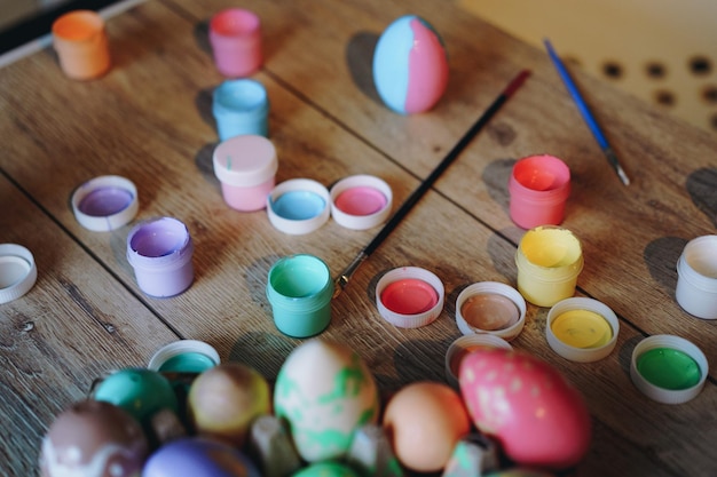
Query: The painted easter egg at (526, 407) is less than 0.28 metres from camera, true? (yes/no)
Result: No.
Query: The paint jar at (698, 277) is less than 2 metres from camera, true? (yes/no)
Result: Yes.
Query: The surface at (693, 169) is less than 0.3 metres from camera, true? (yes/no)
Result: No.
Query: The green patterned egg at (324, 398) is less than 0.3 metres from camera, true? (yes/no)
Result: No.
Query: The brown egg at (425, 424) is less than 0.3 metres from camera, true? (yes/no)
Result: No.
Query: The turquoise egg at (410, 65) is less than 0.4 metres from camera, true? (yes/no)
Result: No.
